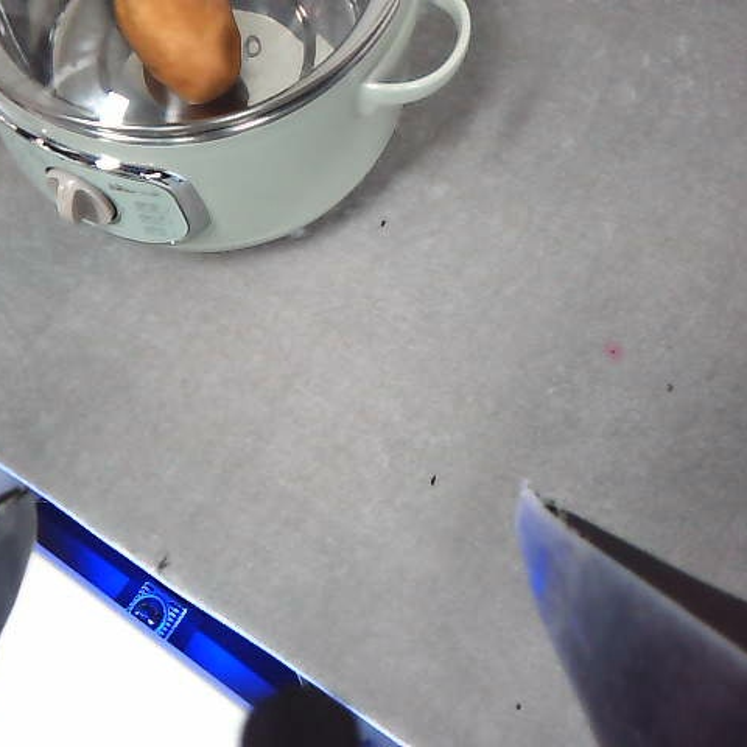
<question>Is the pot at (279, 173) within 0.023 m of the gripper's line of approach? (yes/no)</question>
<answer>no</answer>
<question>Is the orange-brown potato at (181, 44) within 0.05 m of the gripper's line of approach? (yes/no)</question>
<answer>no</answer>
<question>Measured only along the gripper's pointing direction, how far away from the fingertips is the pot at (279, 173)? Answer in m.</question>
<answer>approx. 0.258 m</answer>
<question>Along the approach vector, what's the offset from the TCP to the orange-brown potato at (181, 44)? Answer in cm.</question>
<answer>approx. 29.4 cm</answer>
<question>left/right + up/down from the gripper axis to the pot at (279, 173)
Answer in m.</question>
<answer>left: 0.005 m, up: 0.037 m</answer>
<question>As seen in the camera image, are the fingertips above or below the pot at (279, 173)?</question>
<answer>below</answer>
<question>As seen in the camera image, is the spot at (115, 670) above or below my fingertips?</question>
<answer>below</answer>
